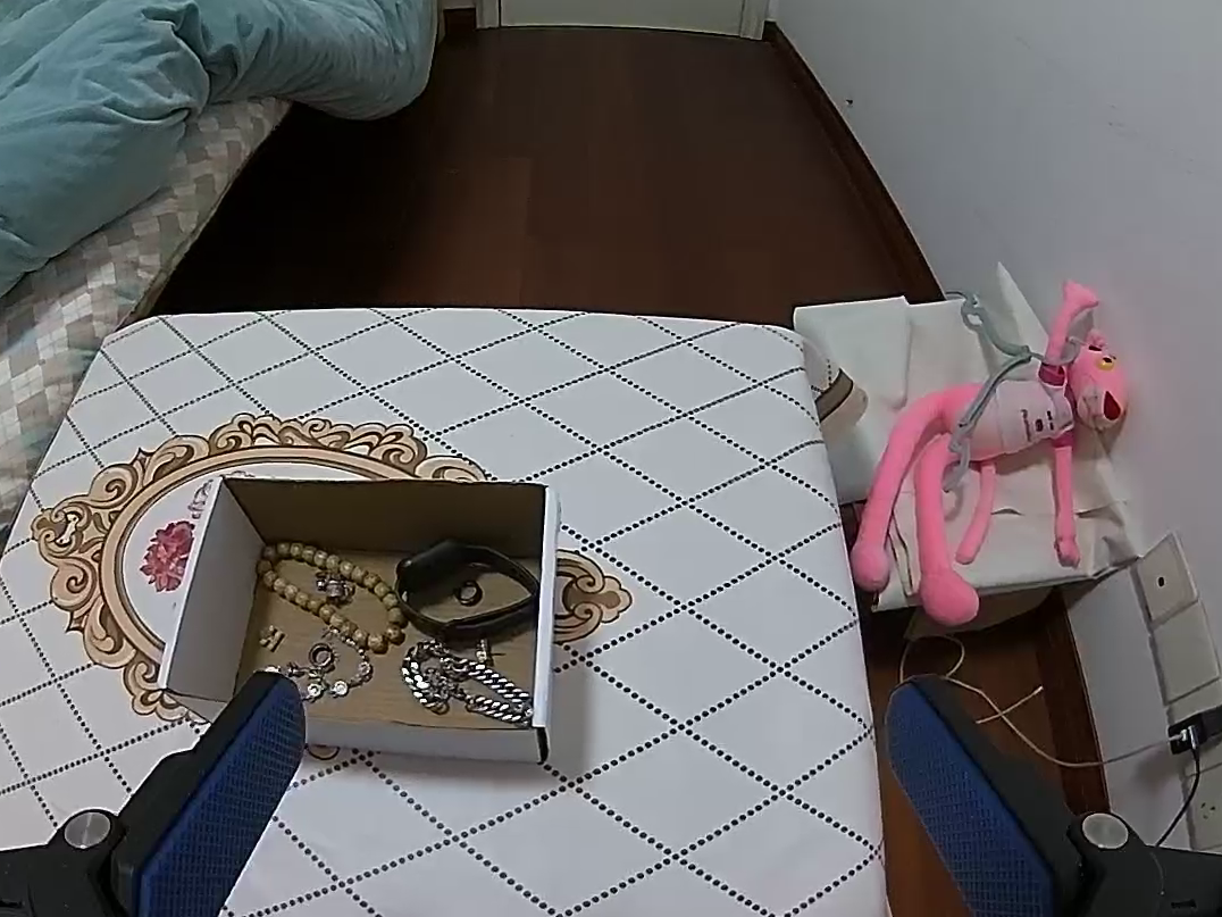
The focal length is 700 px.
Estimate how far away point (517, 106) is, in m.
1.579
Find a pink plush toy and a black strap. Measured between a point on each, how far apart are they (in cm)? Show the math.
Pink plush toy: pixel (1030, 411), depth: about 69.3 cm
Black strap: pixel (425, 576), depth: about 35.8 cm
Offset in the image plane: about 60.5 cm
Depth offset = 69.3 - 35.8 = 33.5 cm
Total distance = sqrt(offset in the image plane^2 + depth offset^2) = sqrt(60.5^2 + 33.5^2) = 69.2 cm
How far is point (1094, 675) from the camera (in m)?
0.690
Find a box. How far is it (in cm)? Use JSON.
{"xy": [374, 524], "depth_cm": 36.0}
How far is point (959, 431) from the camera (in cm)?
72.3
